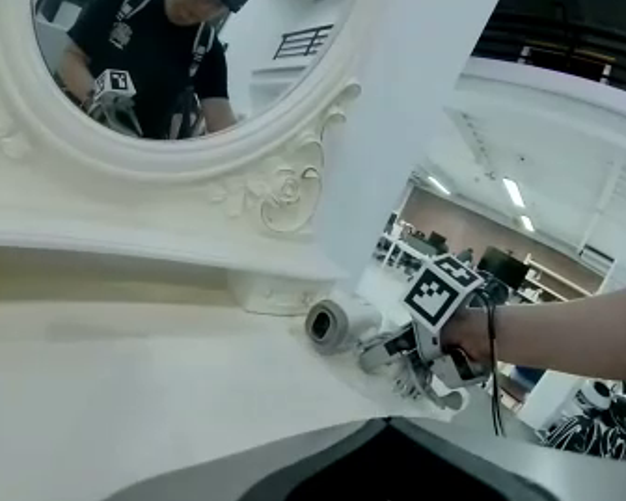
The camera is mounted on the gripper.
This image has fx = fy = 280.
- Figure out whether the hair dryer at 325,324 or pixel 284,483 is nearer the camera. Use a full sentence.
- Between the hair dryer at 325,324 and pixel 284,483, the nearer to the camera turns out to be pixel 284,483.
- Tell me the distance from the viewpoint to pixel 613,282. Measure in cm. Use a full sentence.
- The camera sees pixel 613,282 at a depth of 136.9 centimeters.
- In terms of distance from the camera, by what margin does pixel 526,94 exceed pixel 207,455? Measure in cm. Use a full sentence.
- The camera's distance to pixel 526,94 is greater than its distance to pixel 207,455 by 178.6 centimeters.
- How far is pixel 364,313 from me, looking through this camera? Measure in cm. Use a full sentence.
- From where the picture was taken, pixel 364,313 is about 44.3 centimeters away.
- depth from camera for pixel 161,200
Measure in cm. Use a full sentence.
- The range from the camera to pixel 161,200 is 39.8 centimeters.
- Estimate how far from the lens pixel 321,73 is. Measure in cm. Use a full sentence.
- The depth of pixel 321,73 is 45.5 centimeters.
